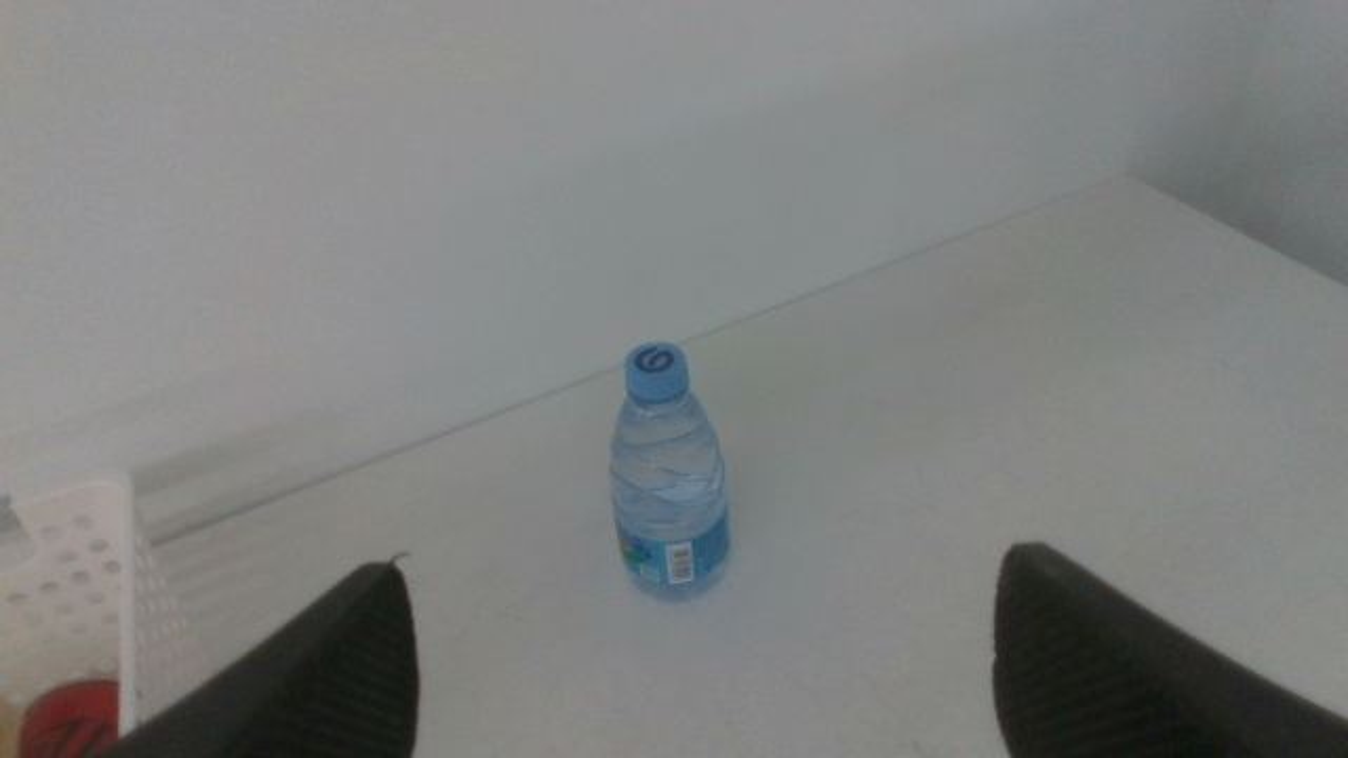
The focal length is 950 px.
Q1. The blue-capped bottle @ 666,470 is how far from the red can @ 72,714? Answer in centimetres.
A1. ~34.4 cm

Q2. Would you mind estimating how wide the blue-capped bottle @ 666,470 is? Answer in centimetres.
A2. Around 6.0 cm across.

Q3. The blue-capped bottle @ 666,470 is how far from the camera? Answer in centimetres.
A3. Roughly 49.2 cm from the viewpoint.

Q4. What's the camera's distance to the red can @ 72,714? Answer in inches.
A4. Estimated at 20.1 in.

